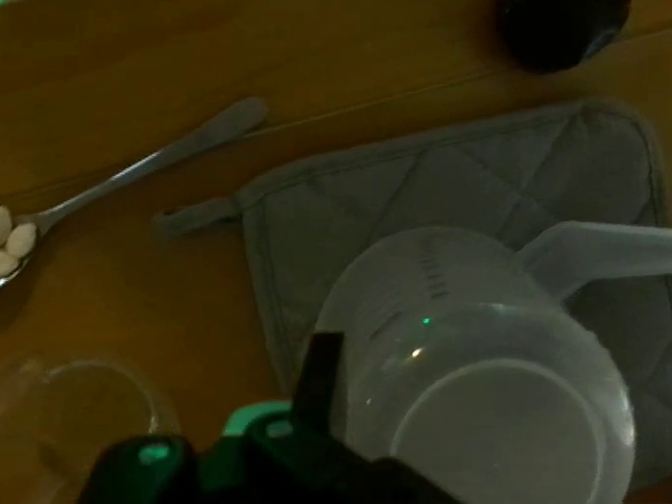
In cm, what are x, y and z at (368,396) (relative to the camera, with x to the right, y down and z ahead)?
(1.1, 4.8, 23.3)

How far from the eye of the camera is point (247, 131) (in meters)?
0.34

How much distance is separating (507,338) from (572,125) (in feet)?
0.50

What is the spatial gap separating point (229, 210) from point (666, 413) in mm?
248

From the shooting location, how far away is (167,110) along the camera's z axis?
0.34 metres

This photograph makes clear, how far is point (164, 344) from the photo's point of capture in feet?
1.15

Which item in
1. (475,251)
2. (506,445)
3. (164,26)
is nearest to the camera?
(506,445)

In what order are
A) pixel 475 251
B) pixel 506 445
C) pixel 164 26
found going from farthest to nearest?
1. pixel 164 26
2. pixel 475 251
3. pixel 506 445

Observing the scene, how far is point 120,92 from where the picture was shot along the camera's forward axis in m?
0.33

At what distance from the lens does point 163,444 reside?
11.1 cm

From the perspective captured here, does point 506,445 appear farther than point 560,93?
No

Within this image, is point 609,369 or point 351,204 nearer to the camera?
point 609,369

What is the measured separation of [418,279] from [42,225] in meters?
0.18

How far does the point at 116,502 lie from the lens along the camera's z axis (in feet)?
0.32

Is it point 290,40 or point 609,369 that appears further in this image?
point 290,40

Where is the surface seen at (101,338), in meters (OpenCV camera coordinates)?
(-0.111, 0.041, 0.349)

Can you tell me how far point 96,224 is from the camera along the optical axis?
342 mm

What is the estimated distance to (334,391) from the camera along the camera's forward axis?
0.431 feet

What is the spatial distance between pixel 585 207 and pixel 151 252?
0.697 ft

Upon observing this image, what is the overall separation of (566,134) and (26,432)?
298mm

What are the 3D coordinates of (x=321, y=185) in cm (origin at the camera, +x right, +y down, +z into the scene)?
(-0.6, -3.2, 33.7)

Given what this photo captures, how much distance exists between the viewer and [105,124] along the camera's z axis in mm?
336

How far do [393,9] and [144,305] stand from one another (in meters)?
0.18
